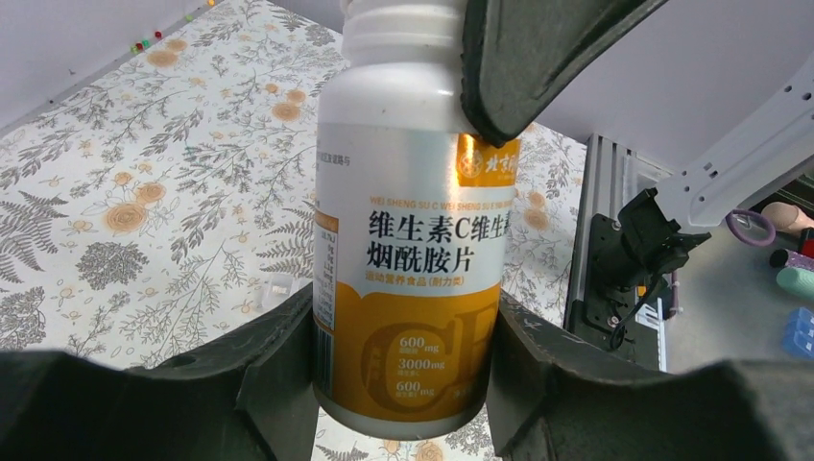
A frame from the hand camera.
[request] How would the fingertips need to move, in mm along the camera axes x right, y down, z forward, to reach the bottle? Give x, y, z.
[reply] 4, -29, -66
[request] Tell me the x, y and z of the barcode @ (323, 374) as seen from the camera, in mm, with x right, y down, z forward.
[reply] -22, 36, 105
